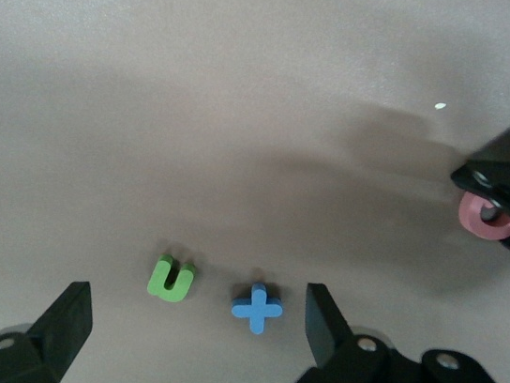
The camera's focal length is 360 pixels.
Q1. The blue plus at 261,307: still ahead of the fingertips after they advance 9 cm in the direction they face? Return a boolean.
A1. false

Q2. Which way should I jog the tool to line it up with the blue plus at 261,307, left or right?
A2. Right!

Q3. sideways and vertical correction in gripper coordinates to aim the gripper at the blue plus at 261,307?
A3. 3.4 cm to the right, 2.5 cm down

